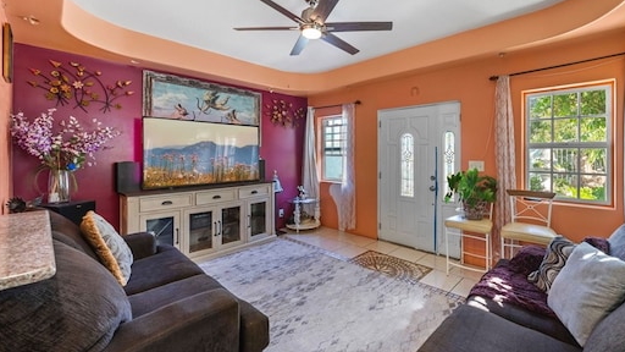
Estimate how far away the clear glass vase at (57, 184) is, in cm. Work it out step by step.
Edge pixels: (59, 169), (59, 203)
Real size ≈ 33.9 cm
Apparent size = 203 − 169 = 34 px
Focal length ≈ 290 px
Depth = focal length × real size ÷ apparent size = 290 × 33.9 ÷ 34 = 289.1 cm
